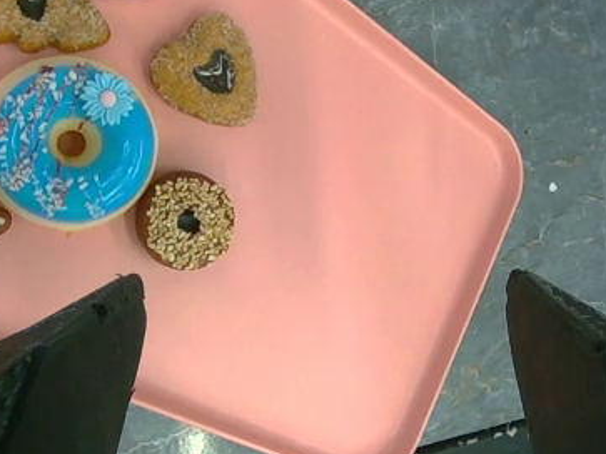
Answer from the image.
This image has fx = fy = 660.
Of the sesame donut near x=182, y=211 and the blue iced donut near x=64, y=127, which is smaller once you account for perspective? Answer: sesame donut
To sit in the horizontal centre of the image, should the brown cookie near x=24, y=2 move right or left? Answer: right
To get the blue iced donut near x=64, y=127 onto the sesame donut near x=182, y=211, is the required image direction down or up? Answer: down
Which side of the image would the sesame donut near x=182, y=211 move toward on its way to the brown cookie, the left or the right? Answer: left
